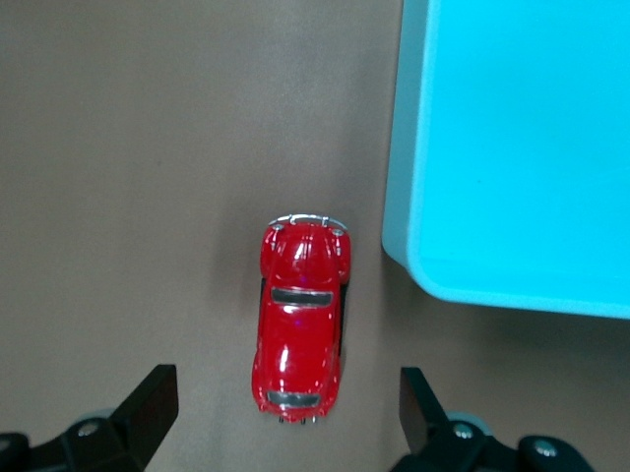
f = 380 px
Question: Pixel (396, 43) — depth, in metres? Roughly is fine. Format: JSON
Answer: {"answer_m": 0.22}

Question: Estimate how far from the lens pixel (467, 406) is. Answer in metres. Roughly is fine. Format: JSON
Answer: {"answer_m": 0.22}

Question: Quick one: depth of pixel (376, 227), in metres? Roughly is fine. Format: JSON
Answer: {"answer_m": 0.22}

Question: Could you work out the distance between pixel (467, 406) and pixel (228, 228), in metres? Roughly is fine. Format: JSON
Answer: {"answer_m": 0.17}

